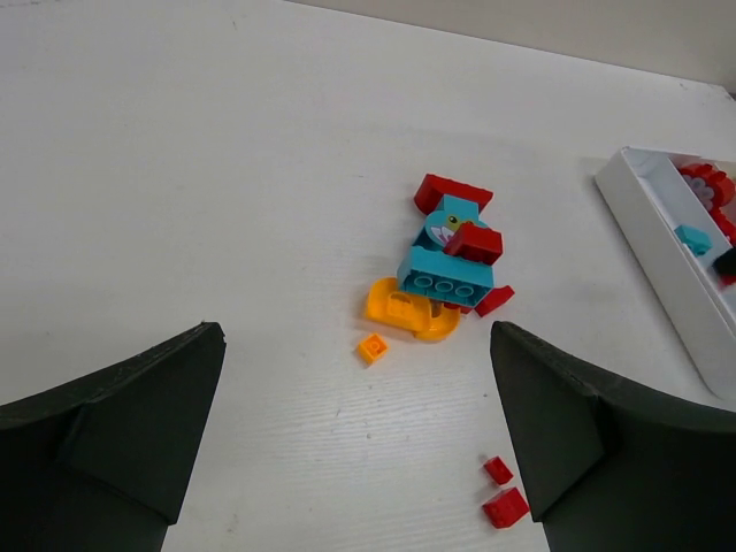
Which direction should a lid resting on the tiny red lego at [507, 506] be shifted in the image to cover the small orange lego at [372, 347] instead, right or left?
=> left
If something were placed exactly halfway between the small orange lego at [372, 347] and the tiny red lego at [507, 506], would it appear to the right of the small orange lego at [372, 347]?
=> yes
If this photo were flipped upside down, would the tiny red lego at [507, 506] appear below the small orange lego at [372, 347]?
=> no
